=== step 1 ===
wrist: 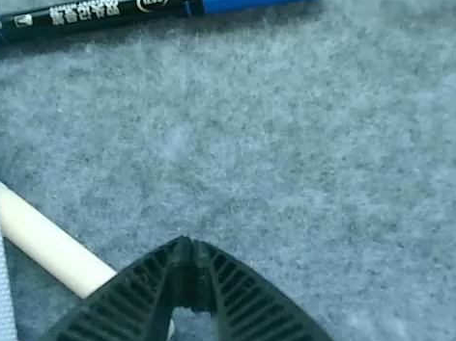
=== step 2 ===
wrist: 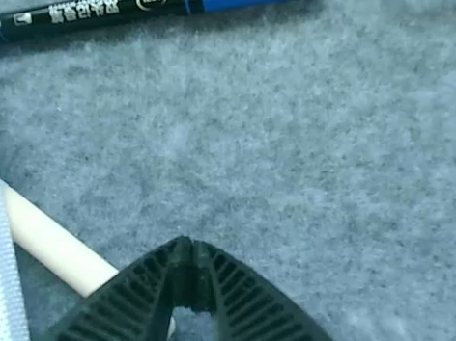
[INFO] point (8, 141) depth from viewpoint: 15cm
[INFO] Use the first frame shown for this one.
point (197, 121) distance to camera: 14cm
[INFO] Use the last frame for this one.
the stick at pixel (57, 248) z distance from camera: 13cm
